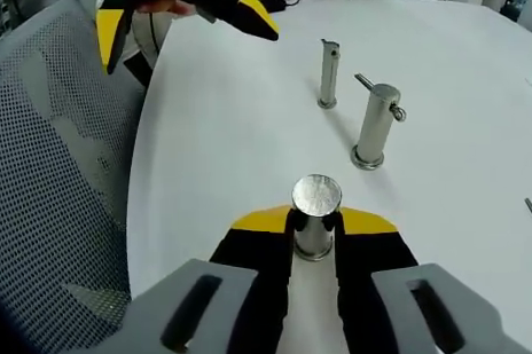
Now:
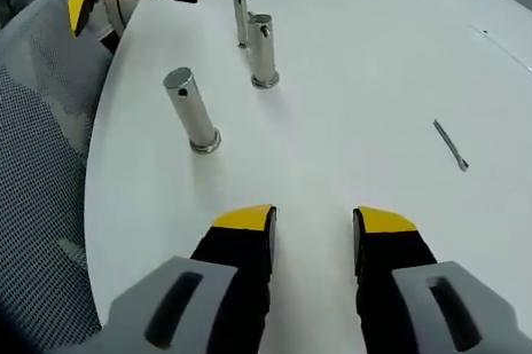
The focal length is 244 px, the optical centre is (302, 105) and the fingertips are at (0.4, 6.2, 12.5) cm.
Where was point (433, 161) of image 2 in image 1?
[520, 237]
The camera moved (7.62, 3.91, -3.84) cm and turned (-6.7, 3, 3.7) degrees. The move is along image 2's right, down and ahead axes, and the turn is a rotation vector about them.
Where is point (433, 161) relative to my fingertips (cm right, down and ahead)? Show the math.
In image 1: (520, 237)
Lens distortion: too large to triangulate
Depth ≈ 16.4 cm
Right of the camera ≈ 10.0 cm
Down from the camera ≈ 4.3 cm
Offset = (right, down, depth) - fingertips = (10.0, 4.3, 16.4) - (0.4, 6.2, 12.5) = (9.6, -1.9, 3.9) cm
If I closed now, would that point be between the fingertips? no
